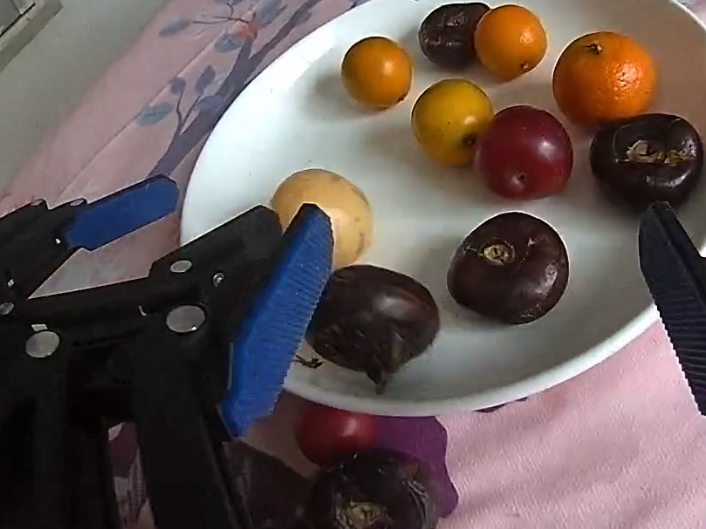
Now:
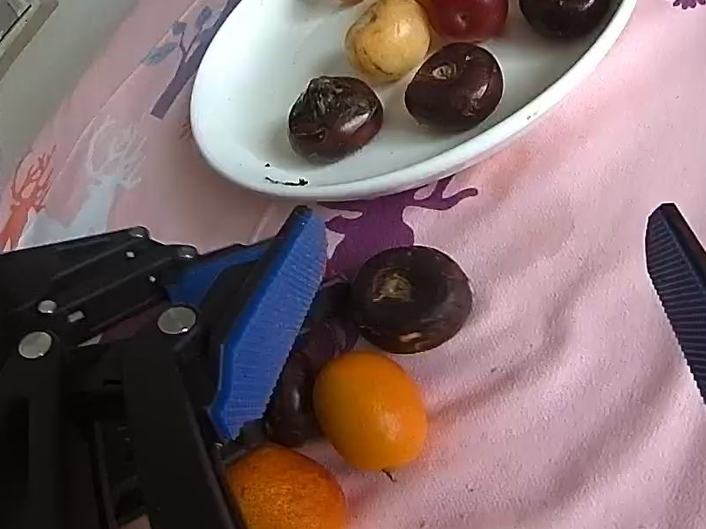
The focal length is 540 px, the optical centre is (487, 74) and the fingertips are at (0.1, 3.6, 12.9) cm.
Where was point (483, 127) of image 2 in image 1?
[544, 337]
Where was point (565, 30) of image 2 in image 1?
[646, 208]
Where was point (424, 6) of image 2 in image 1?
[472, 150]
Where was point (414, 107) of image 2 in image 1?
[460, 295]
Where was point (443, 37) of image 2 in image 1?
[495, 196]
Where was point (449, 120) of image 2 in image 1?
[502, 317]
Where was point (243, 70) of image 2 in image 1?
[245, 175]
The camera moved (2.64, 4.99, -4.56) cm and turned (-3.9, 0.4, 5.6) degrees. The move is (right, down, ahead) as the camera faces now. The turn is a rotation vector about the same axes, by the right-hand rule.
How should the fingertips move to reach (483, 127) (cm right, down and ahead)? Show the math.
Match in image 1: (544, 337)
Lens distortion: too large to triangulate
Estimated depth ≈ 22.3 cm
Right of the camera = (x - centre x) · depth / focal length = (483 - 487) · 22.3 / 540 = -0.2 cm
Down from the camera = (y - centre y) · depth / focal length = (127 - 74) · 22.3 / 540 = 2.2 cm
Offset = (right, down, depth) - fingertips = (-0.2, 2.2, 22.3) - (0.1, 3.6, 12.9) = (-0.3, -1.4, 9.4) cm
Would closing now pinch that exact spot? no
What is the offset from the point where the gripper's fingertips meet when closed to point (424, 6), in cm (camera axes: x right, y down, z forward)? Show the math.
Match in image 1: (472, 150)
Lens distortion: small
Without the rotation = (472, 150) rotated by (3.9, -0.4, -5.6) degrees = (474, 114)
Shift in y = 114 - 6 = 108 px
Pixels from centre = 114 - 74 = 40 px
Depth = (focal length · move down - pixels from centre · move ahead) / shift = (540 · 4.99 - 40 · (-4.56)) / 108 = (2694.6 - (-182.4)) / 108 = 2877 / 108 = 26.6 cm
Right of the camera = (x - centre x) · depth / focal length = (424 - 487) · 26.6 / 540 = -3.1 cm
Down from the camera = (y - centre y) · depth / focal length = (6 - 74) · 26.6 / 540 = -3.3 cm
Offset = (right, down, depth) - fingertips = (-3.1, -3.3, 26.6) - (0.1, 3.6, 12.9) = (-3.2, -6.9, 13.7) cm
Would closing now pinch that exact spot? no
